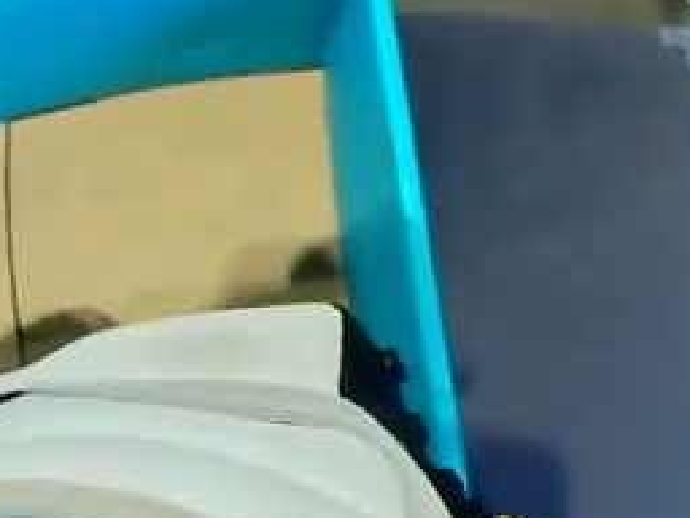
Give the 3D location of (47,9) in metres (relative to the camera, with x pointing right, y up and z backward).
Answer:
(-0.143, 0.116, -0.220)

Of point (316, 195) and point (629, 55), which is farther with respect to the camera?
point (629, 55)

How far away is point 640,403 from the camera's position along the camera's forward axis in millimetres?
369

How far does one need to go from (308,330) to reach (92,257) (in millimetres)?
244

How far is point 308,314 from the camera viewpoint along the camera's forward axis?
0.427 feet

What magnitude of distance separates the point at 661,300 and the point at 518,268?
0.125 metres

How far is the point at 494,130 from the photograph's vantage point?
377 millimetres

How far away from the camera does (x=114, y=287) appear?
0.320 meters

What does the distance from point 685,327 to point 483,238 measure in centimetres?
18.4

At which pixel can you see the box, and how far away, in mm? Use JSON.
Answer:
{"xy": [384, 165], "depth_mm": 231}

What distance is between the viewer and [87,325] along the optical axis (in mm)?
316

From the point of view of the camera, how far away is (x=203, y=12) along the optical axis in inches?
10.19

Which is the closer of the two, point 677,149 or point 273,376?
point 273,376

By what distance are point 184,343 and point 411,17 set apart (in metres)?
0.332

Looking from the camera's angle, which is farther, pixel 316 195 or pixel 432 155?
pixel 432 155

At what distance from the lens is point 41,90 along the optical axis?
0.295m

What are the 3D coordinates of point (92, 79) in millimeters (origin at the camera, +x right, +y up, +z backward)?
(-152, 106, -301)

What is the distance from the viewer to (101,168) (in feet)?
1.066
